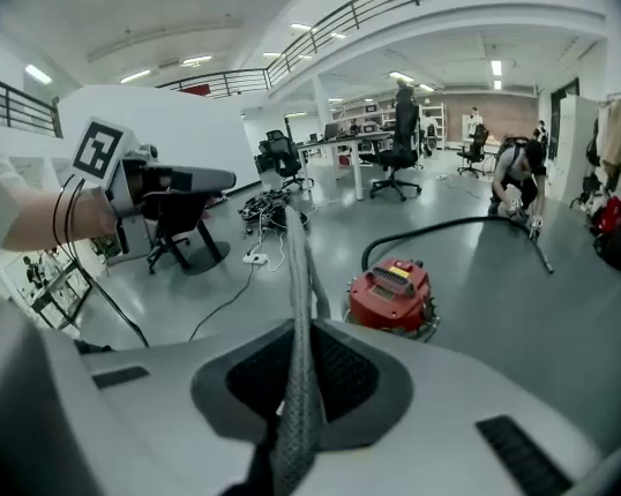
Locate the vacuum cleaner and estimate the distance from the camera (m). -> (394, 293), 0.45 m
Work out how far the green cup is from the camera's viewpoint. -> not in view
